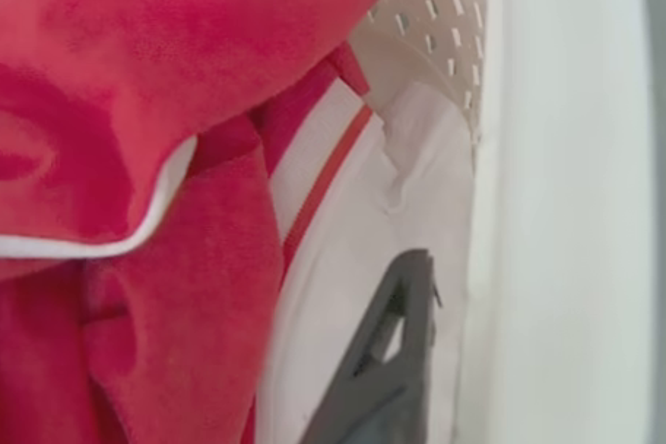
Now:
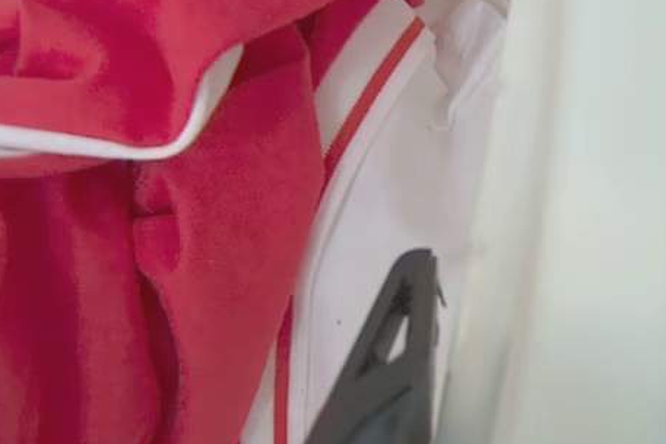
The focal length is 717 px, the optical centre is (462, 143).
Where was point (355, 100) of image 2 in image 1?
moved
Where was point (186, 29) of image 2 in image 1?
moved
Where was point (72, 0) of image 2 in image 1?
moved
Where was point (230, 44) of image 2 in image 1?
moved
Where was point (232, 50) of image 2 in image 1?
moved
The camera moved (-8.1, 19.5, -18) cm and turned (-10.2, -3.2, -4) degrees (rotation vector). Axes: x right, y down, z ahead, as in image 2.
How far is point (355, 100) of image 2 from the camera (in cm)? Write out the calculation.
In image 1: it moved, so can't triangulate
Depth by eye ≈ 17.1 cm
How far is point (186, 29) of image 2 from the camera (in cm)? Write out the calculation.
In image 1: it moved, so can't triangulate
Depth by eye ≈ 12.4 cm
